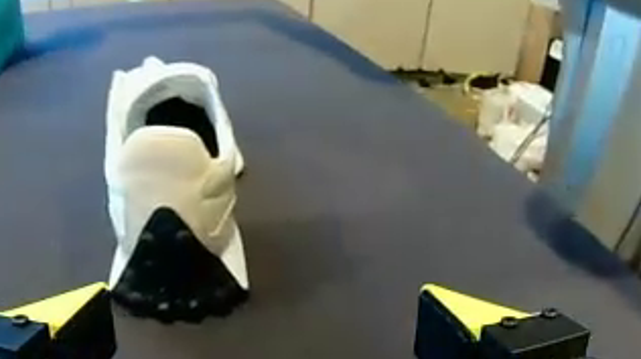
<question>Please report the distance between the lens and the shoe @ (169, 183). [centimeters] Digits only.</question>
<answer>22.1</answer>
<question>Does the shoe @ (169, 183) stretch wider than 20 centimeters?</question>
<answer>no</answer>
